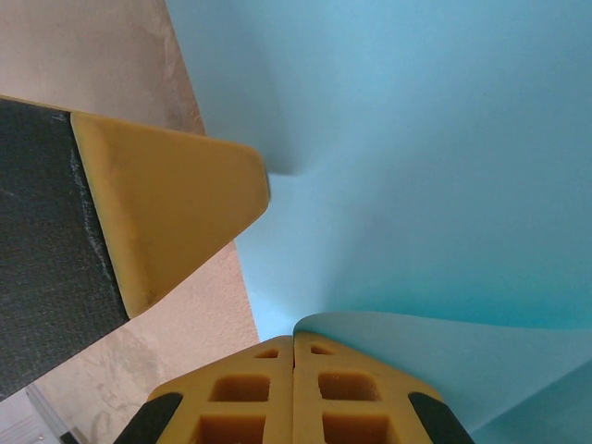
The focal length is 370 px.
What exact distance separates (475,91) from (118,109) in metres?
0.129

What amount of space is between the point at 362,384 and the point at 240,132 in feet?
0.229

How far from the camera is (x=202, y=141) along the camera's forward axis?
0.234 ft

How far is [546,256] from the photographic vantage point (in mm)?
62

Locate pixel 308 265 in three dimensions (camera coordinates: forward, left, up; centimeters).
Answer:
(9.9, -0.4, -1.2)

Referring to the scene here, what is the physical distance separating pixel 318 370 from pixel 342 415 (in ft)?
0.045

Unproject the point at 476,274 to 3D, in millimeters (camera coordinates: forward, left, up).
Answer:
(70, -35, -11)

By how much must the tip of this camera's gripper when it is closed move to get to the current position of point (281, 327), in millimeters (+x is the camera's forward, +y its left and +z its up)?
(19, 4, 0)

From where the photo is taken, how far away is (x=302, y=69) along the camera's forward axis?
0.083m

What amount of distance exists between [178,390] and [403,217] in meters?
0.055

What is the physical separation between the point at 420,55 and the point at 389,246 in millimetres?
39

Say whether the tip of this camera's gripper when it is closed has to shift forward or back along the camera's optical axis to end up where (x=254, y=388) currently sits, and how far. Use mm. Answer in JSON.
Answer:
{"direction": "back", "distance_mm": 21}

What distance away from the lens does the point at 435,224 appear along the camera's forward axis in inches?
2.86

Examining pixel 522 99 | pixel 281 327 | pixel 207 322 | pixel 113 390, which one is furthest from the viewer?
pixel 113 390

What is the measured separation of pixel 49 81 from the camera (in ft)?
0.584

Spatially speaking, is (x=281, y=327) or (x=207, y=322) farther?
(x=207, y=322)

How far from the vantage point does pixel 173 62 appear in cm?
11.2

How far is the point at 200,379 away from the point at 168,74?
0.092 m

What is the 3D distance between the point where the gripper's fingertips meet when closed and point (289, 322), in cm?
1.6

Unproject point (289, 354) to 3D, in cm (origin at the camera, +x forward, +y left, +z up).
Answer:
(7.9, 0.1, -2.9)

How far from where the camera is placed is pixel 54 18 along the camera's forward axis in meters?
0.156

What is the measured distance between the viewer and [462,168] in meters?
0.066

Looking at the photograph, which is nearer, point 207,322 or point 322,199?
point 322,199

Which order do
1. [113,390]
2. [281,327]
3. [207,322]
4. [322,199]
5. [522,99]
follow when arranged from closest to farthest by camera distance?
[522,99], [322,199], [281,327], [207,322], [113,390]

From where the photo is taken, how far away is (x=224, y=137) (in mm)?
106

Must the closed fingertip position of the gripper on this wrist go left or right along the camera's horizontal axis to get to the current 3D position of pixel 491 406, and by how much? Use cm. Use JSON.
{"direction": "right", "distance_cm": 4.0}

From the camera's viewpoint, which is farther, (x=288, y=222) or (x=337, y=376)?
(x=288, y=222)
